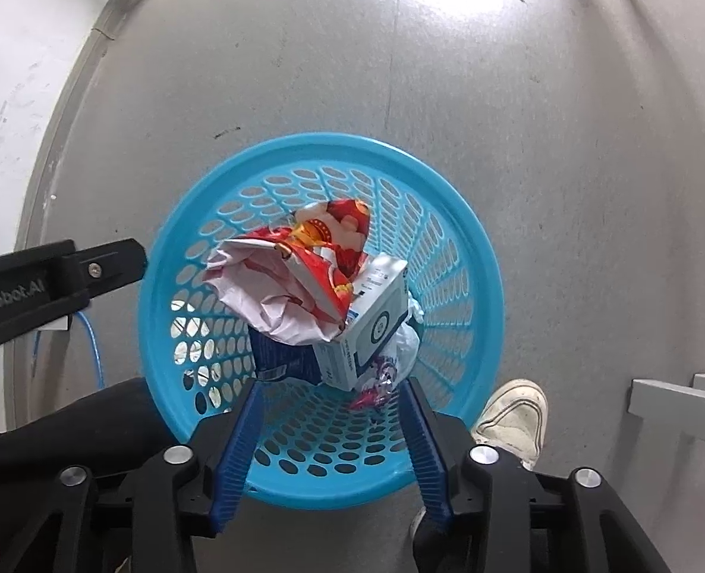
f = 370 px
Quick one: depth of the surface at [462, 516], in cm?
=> ~6.6 cm
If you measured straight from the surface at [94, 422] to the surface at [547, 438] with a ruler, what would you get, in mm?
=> ~542 mm
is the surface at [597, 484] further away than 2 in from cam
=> yes
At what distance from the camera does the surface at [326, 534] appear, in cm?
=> ~45.9 cm
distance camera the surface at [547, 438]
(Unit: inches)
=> ~17.0 in
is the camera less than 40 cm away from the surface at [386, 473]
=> yes
